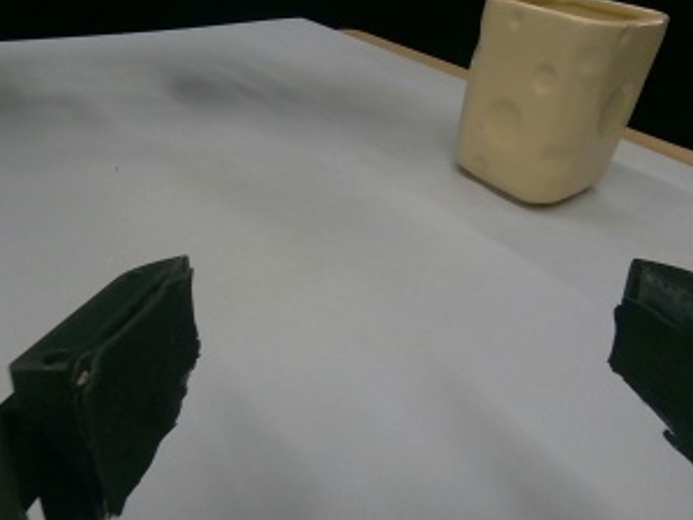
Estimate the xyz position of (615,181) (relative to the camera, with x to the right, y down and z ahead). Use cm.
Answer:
(19.4, -5.7, 35.8)

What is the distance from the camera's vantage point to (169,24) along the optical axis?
26.14 inches

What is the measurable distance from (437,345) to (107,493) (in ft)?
0.538

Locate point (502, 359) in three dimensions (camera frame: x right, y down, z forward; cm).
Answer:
(6.5, 4.2, 20.9)

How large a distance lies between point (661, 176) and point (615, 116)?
111 millimetres

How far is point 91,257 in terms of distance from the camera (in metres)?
0.243

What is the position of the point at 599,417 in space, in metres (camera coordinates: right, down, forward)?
(0.096, 0.059, 0.188)

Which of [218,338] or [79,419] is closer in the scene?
[79,419]

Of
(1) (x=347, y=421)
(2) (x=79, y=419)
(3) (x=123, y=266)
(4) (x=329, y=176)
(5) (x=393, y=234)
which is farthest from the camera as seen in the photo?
(4) (x=329, y=176)

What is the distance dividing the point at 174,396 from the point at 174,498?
8.9 cm

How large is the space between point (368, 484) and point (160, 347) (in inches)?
4.24

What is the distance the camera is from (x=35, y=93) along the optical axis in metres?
0.405

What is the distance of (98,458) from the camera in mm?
63

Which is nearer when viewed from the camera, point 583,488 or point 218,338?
point 583,488

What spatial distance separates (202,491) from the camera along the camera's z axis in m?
0.155

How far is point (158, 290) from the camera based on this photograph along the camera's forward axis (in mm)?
79

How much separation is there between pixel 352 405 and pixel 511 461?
2.29 inches

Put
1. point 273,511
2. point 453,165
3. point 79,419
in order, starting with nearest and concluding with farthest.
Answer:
point 79,419 → point 273,511 → point 453,165

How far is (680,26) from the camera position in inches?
56.45

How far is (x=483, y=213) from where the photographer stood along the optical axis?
0.305m

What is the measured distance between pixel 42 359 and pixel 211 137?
324mm

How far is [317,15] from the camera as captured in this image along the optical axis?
32.20 inches
